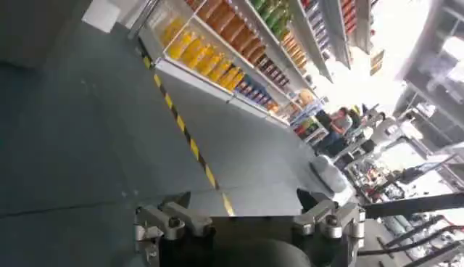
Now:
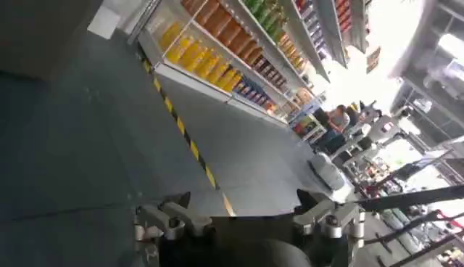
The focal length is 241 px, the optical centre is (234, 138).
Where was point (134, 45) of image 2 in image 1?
[134, 40]
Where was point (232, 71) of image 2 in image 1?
[234, 69]
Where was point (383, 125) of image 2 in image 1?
[387, 128]
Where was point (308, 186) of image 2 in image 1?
[308, 187]
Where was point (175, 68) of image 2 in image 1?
[177, 65]
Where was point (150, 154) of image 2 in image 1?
[148, 152]
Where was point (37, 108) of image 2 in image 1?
[28, 100]
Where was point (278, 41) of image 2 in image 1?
[281, 40]
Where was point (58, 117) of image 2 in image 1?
[51, 110]
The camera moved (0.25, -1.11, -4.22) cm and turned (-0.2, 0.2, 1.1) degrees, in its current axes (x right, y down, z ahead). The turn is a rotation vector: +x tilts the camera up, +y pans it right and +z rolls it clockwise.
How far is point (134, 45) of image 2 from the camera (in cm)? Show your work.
Match in image 1: (134, 40)
Lens distortion: small
Corrected for the turn = (134, 40) rotated by (0.2, -0.2, -1.1) degrees = (131, 41)
Parallax in y = 41 − 45 = -4 px, too small to triangulate
Estimated depth ≈ 167.8 cm
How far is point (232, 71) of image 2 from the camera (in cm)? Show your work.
Match in image 1: (234, 69)
Lens distortion: small
Corrected for the turn = (234, 69) rotated by (0.2, -0.2, -1.1) degrees = (232, 68)
Parallax in y = 68 − 71 = -3 px, too small to triangulate
Estimated depth ≈ 212.3 cm
